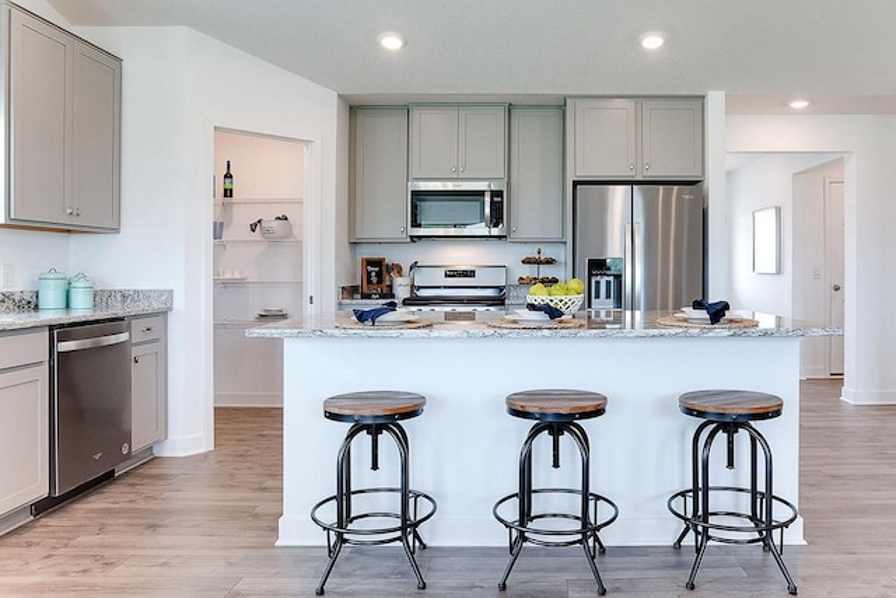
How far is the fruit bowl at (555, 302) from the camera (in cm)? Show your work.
Edge pixels: (526, 303), (584, 301)
Actual size ≈ 22.7 cm
Apparent size = sqrt((584 - 526)^2 + (303 - 301)^2) = 58 px
Focal length ≈ 630 px
Depth = focal length * actual size / apparent size = 630 * 22.7 / 58 = 246.6 cm
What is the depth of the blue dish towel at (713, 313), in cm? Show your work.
Edge pixels: (691, 307), (729, 308)
Actual size ≈ 13.9 cm
Apparent size = sqrt((729 - 691)^2 + (308 - 307)^2) = 38 px
Depth = focal length * actual size / apparent size = 630 * 13.9 / 38 = 230.4 cm
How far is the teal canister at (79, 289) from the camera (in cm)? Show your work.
Edge pixels: (81, 272), (81, 310)
Actual size ≈ 20.3 cm
Apparent size = 310 - 272 = 38 px
Depth = focal length * actual size / apparent size = 630 * 20.3 / 38 = 336.6 cm
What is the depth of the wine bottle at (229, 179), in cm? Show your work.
Edge pixels: (229, 159), (227, 198)
Actual size ≈ 31.2 cm
Apparent size = sqrt((229 - 227)^2 + (198 - 159)^2) = 39 px
Depth = focal length * actual size / apparent size = 630 * 31.2 / 39 = 504.0 cm
